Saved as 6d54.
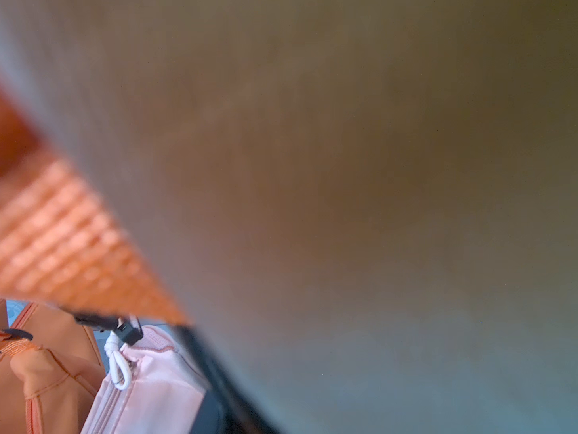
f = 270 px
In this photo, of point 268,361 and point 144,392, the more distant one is point 144,392.
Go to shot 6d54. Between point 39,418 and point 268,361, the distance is 9.4 inches.
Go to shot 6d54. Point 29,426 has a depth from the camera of 6.9 inches.
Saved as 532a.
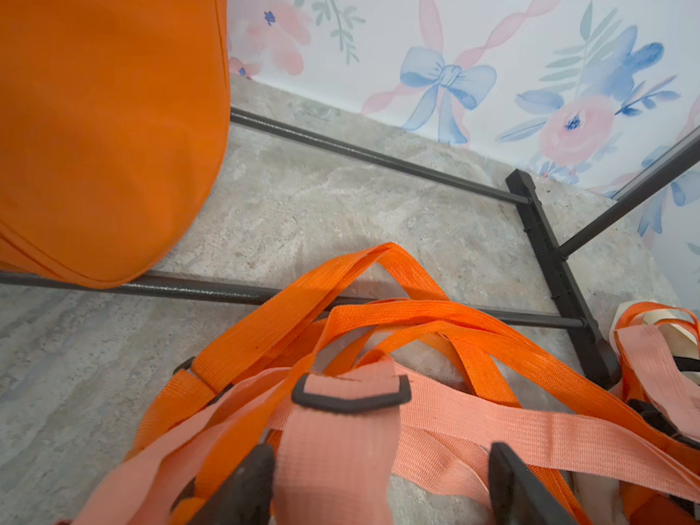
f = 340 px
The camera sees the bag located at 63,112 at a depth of 7.8 inches.
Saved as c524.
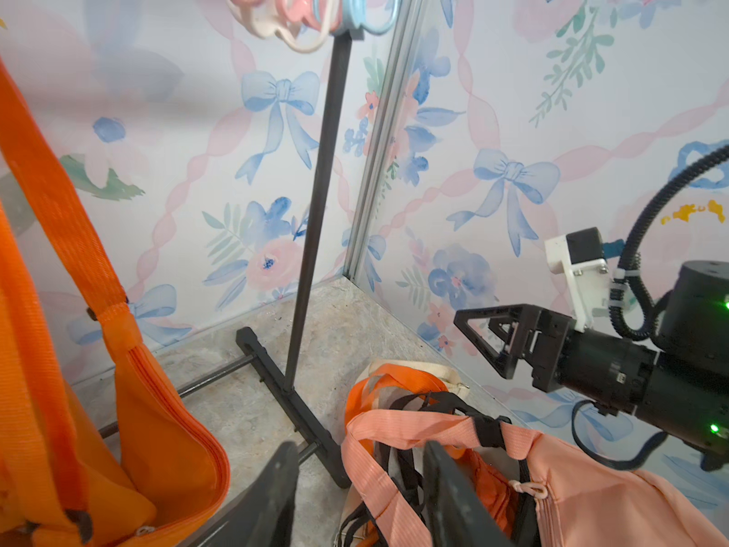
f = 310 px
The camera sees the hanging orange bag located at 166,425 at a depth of 11.6 inches.
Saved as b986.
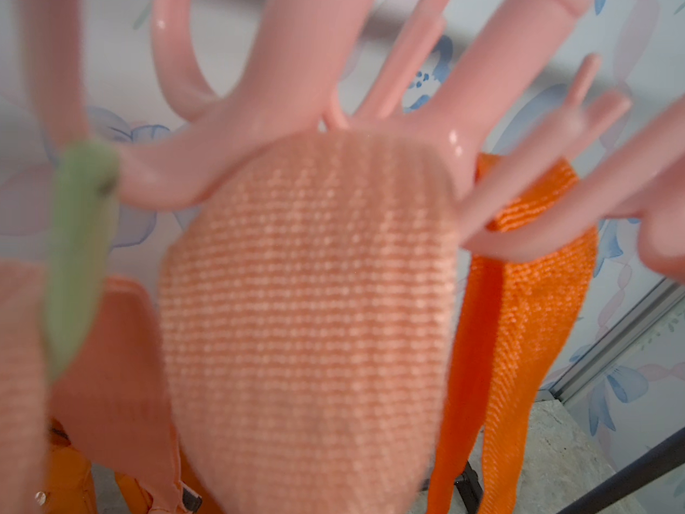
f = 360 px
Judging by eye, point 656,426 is 27.2 inches from the camera.
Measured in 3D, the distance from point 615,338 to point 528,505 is 13.4 inches.
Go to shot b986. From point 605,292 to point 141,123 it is 27.7 inches.
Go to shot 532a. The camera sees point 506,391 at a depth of 11.0 inches.
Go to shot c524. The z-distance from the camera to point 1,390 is 4.8 inches.
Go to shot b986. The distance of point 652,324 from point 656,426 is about 6.7 inches.
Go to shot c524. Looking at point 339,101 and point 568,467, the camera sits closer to point 339,101.
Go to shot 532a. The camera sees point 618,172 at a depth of 24.8 inches.
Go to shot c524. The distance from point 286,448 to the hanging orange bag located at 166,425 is 11.2 inches.
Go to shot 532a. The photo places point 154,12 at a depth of 9.0 inches.
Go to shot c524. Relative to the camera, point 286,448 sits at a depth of 3.4 inches.
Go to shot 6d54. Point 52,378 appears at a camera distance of 7.5 inches.
